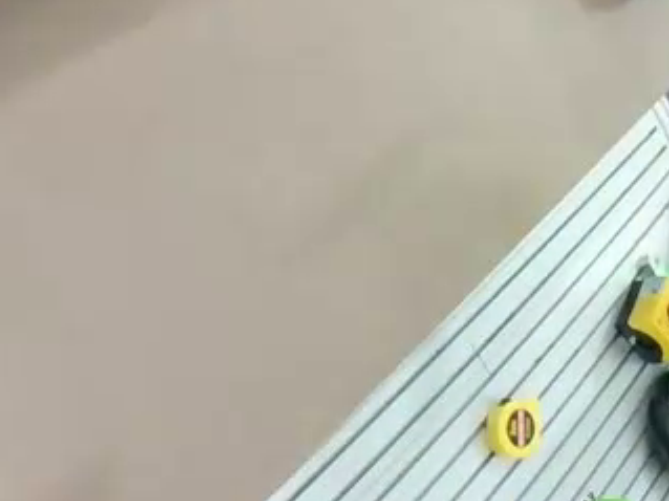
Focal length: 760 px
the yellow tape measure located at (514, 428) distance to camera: 730mm
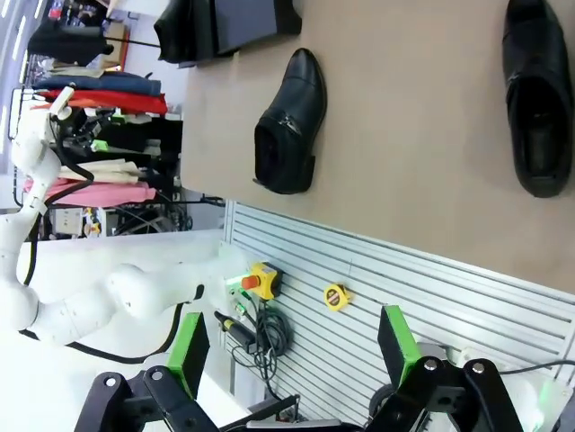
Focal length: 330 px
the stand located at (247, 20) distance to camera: 595mm
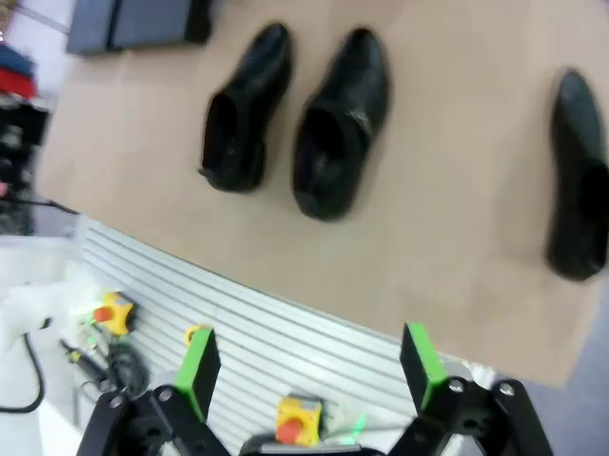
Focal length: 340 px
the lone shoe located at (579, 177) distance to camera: 281mm
